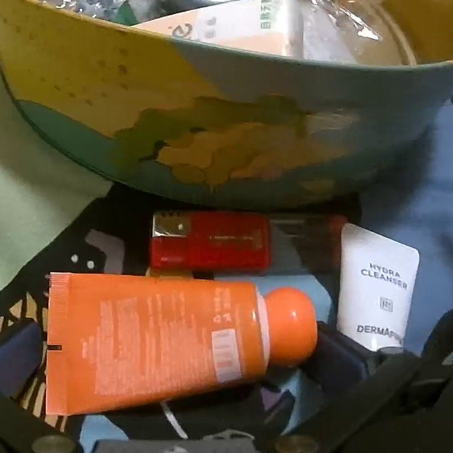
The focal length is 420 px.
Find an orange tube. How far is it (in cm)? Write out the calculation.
Position in the image: (126, 340)
Edges: (180, 396), (183, 280)
Span in the image = √((183 - 180)² + (396 - 280)²) = 116 px
Real span ≈ 3.9 cm
Depth = focal length × real span / span in the image = 420 × 3.9 / 116 = 14.1 cm
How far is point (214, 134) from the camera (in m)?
0.129
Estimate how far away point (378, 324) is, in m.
0.130
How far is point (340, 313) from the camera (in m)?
0.138
